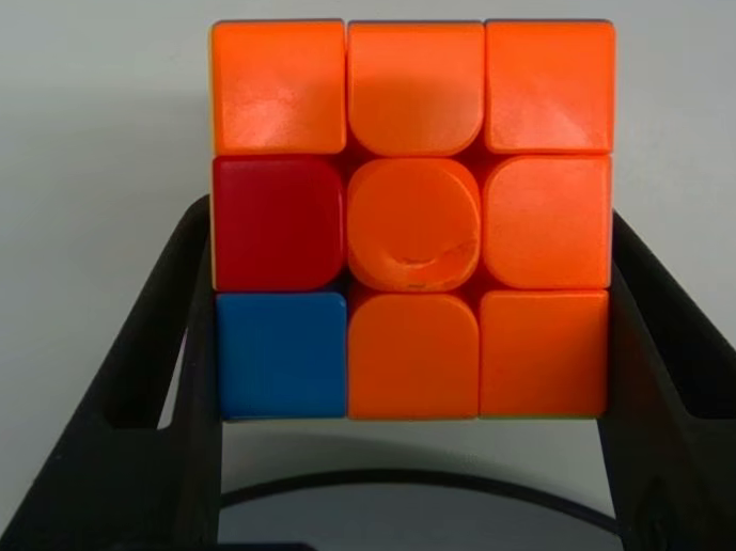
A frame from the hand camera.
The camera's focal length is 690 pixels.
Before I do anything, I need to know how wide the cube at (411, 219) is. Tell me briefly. The true width of the cube at (411, 219) is 0.020 m.
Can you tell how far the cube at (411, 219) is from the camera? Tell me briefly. Looking through the camera, the cube at (411, 219) is about 0.102 m away.
